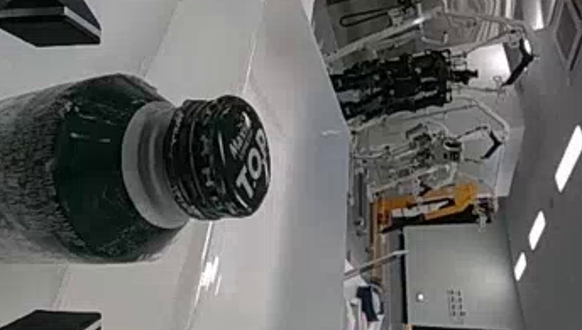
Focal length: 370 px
**How much is the distance from the dark bottle at [95, 178] to point [85, 241]? Answer in cm.**
2

**Which one's further back, point [244, 302] or point [85, 241]?**
point [244, 302]

**what depth is point [357, 219] at
Answer in cm.**
461

**Which one is more distant from the lens: the dark bottle at [95, 178] or point [271, 12]?**
point [271, 12]

**So which is further, point [401, 19] or point [581, 46]?**
point [581, 46]

**Compute the norm of the vector from point [401, 19] to point [271, 12]. Answer in cm.**
319

